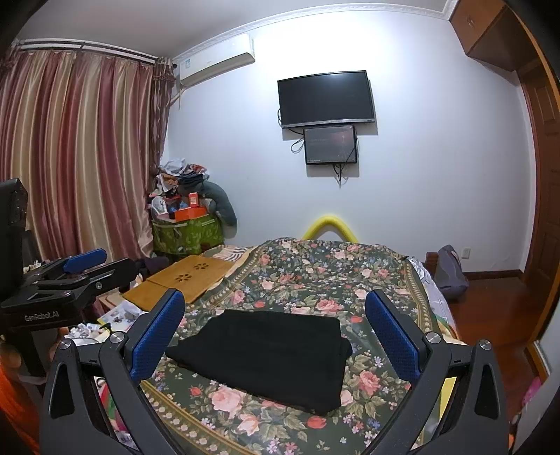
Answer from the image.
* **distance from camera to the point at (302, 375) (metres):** 0.29
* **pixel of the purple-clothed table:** not in frame
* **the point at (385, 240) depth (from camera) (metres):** 1.58
